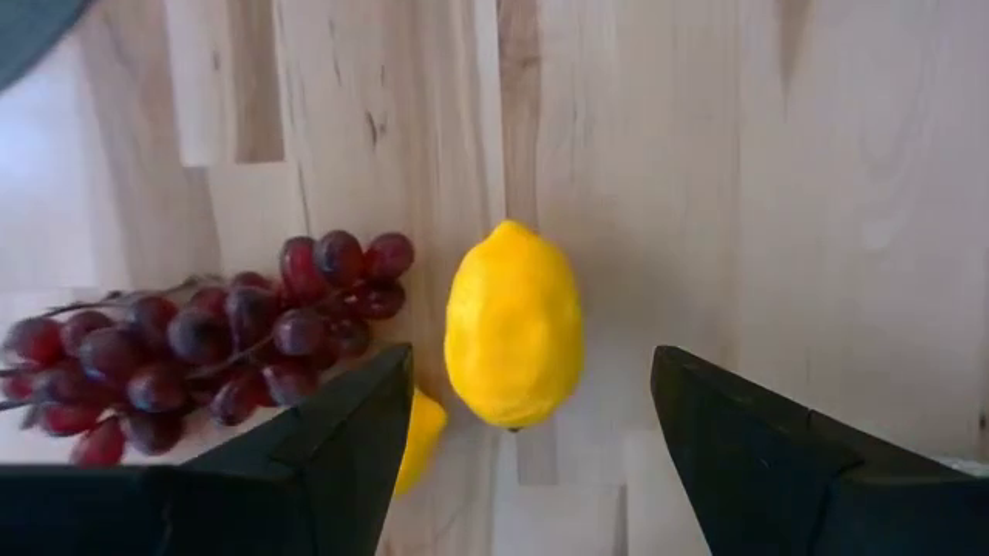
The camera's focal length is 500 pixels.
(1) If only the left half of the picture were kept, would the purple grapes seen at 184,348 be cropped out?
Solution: no
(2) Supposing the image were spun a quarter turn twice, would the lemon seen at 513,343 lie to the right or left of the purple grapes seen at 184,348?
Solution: left
